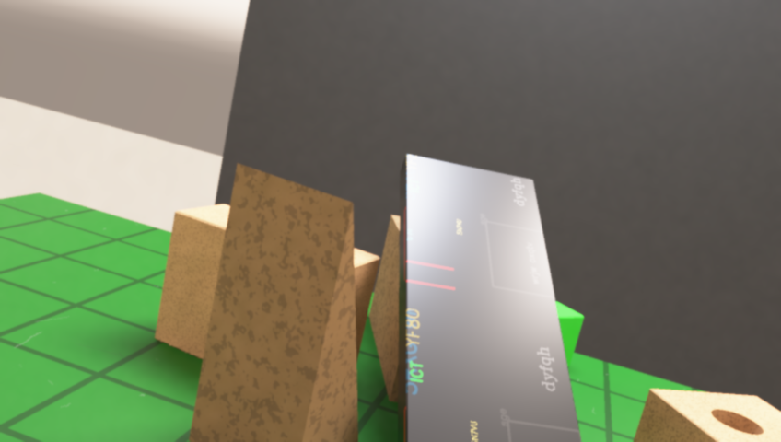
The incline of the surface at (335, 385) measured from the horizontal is 90°.
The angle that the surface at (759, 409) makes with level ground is 0°.
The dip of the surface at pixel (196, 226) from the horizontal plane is 90°.
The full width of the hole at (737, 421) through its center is 0.020m.
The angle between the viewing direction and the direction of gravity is 78°.
